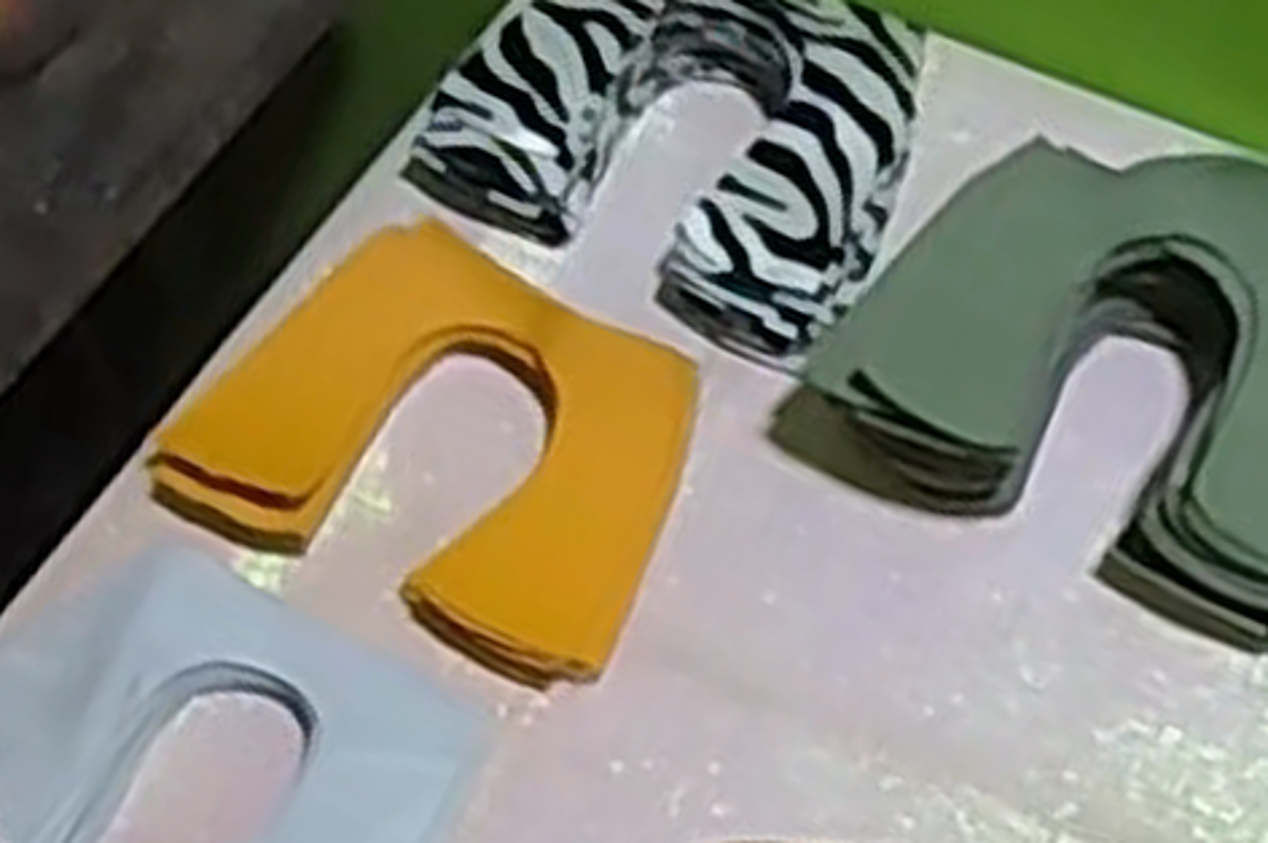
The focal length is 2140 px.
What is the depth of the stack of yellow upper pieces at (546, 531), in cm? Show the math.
Edges: (161, 427), (615, 652)
True size ≈ 16.8 cm
Size in the image = √((615 − 161)² + (652 − 427)²) = 507 px
Distance = focal length × true size ÷ size in the image = 2140 × 16.8 ÷ 507 = 70.9 cm
